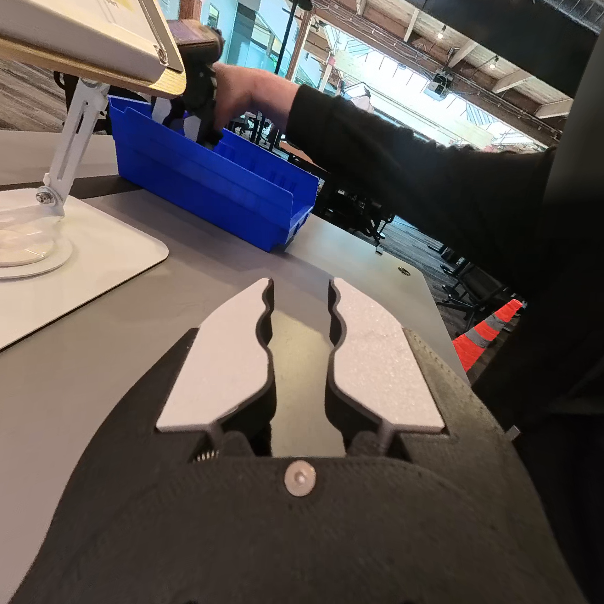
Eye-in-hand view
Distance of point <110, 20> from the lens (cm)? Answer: 18.5 cm
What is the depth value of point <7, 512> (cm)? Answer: 11.6 cm
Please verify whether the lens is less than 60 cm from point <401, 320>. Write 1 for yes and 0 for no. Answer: 1
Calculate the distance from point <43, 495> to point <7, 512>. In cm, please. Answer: 1.2 cm
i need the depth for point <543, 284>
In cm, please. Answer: 34.1 cm
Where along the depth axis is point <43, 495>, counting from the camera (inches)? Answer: 4.9 in
